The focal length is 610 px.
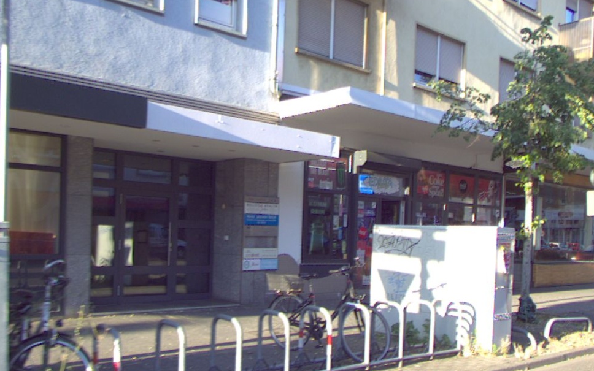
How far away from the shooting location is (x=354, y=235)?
13.7 meters

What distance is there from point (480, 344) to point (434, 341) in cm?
58

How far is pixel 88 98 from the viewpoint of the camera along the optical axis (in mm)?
7661

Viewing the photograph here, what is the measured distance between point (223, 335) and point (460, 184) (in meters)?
10.1

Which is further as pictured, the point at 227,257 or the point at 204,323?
the point at 227,257

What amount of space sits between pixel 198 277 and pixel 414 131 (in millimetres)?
5875

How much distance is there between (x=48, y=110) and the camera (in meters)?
7.24

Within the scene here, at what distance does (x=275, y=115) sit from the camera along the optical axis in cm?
1209

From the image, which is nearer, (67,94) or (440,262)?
(67,94)

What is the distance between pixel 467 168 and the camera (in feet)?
55.3

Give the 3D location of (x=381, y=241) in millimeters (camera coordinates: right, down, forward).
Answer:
(1277, 827, 9459)

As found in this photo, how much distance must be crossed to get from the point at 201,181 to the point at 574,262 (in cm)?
1424

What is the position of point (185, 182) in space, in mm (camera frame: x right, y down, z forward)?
(-2160, -56, 11692)

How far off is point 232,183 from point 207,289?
2129 mm

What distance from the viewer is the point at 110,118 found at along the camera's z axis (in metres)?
7.85

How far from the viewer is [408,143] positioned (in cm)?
1513

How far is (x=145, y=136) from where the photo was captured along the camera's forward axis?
9570mm

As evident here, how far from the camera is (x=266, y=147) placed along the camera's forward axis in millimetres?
10558

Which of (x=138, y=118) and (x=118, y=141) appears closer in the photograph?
(x=138, y=118)

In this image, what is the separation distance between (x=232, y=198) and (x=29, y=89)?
5240 millimetres

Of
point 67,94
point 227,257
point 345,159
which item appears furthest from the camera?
point 345,159

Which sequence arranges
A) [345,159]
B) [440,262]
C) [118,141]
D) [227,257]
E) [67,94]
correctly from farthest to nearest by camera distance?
[345,159], [227,257], [118,141], [440,262], [67,94]

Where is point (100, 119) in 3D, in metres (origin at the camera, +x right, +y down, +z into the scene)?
(-2.64, -0.85, 8.07)
